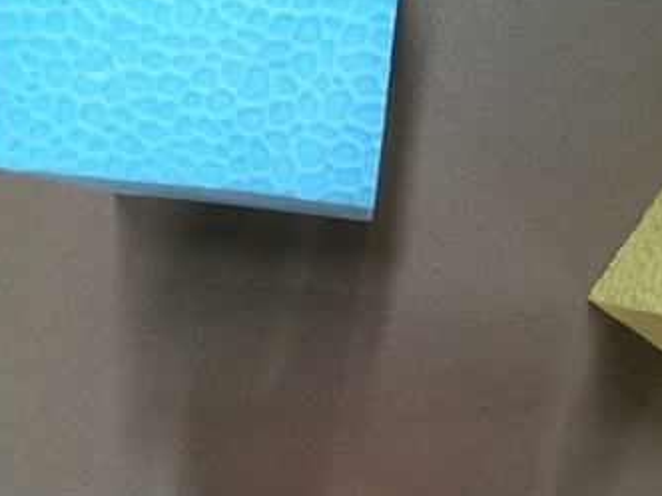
**Question:** I'd like the distance from the camera to the spot at (160, 100). (in centimeters)
**Answer:** approx. 11.6 cm

**Question:** Find the depth of the blue block at (196, 18). (in centimeters)
**Answer:** approx. 11.5 cm

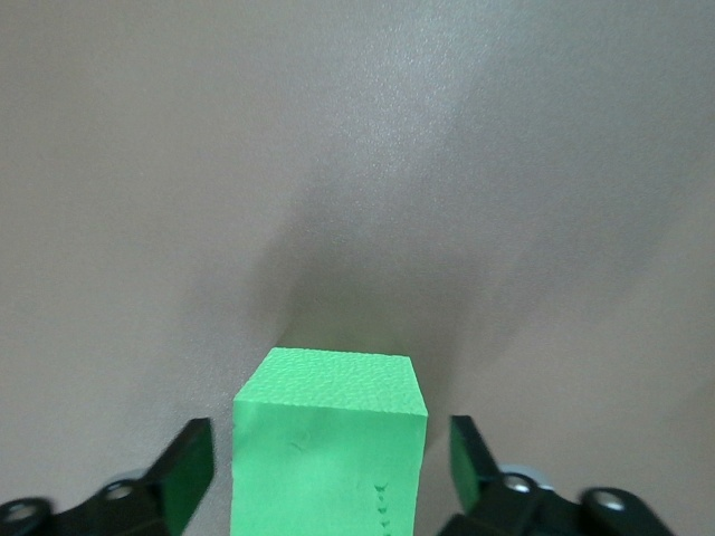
**Question:** I'd like the distance from the camera to the spot at (584, 284). (in centimeters)
**Answer:** approx. 18.3 cm

**Question:** Find the depth of the green block at (330, 447). (in centimeters)
**Answer:** approx. 13.3 cm

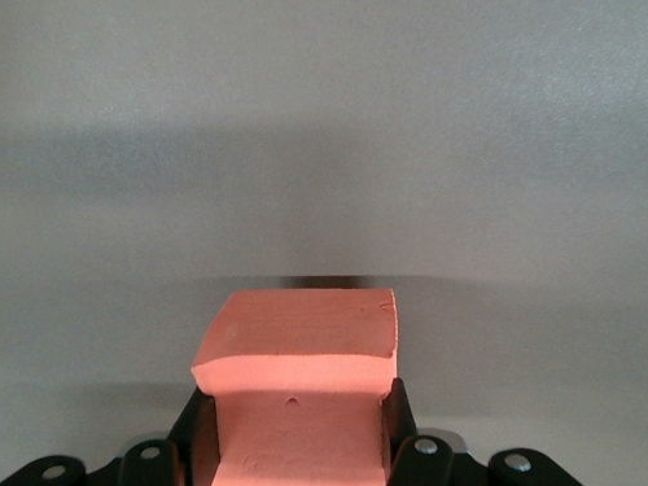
**Question:** I'd like the distance from the camera to the spot at (157, 485). (in centimeters)
**Answer:** approx. 10.2 cm

**Question:** Find the depth of the orange block at (296, 420). (in centimeters)
**Answer:** approx. 14.3 cm

